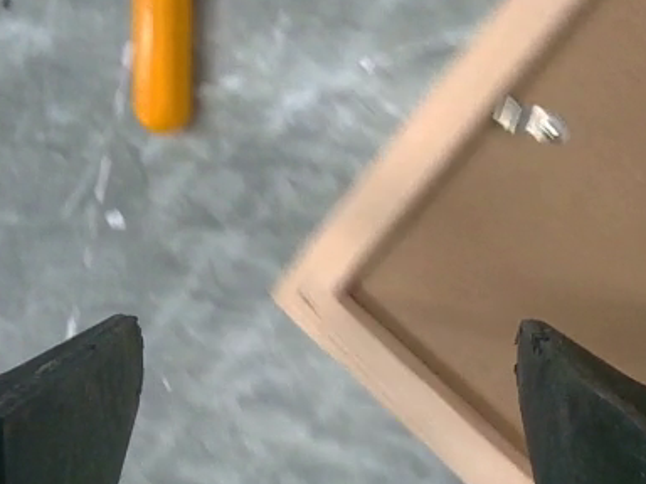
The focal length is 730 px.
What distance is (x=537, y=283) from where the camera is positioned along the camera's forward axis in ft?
0.65

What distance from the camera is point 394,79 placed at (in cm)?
21.8

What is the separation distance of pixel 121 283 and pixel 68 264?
0.02m

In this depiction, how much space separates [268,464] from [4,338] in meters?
0.12

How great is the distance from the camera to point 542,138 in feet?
0.64

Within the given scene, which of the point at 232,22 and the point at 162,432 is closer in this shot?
the point at 232,22

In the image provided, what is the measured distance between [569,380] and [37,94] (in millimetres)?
224

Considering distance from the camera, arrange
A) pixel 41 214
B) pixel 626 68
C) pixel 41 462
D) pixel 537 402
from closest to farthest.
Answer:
pixel 41 462 → pixel 537 402 → pixel 626 68 → pixel 41 214

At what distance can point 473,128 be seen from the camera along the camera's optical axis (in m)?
0.19

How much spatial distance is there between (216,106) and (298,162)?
34 mm

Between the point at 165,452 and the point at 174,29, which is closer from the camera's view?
the point at 174,29

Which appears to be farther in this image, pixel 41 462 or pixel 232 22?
pixel 232 22

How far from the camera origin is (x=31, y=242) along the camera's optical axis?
0.905 ft

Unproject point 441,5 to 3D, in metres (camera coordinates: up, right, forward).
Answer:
(0.069, 0.035, 0.211)

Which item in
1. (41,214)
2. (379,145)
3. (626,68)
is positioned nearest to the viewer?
(626,68)

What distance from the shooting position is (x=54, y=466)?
107 mm

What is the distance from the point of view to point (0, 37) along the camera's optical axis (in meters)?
0.27

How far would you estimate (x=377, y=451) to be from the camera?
23.3 centimetres

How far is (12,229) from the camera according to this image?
0.28m

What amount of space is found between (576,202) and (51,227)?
0.18m

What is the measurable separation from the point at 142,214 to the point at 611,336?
158mm

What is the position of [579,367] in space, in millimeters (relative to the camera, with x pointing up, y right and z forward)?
(-19, 39, 110)

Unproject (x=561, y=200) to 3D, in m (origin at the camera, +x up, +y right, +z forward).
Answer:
(0.011, 0.064, 0.194)
